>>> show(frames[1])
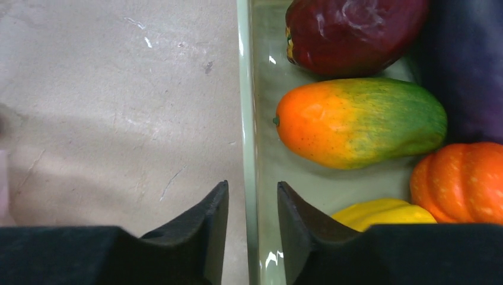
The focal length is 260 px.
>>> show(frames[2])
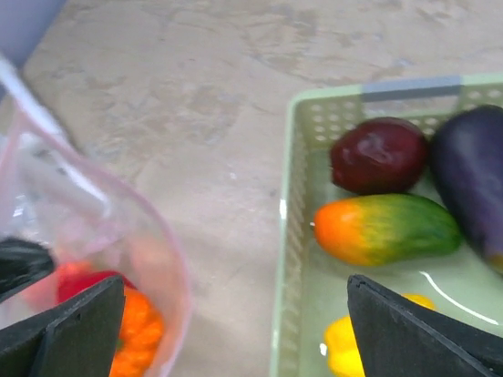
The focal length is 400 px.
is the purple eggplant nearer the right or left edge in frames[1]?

right

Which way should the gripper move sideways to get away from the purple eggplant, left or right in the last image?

left

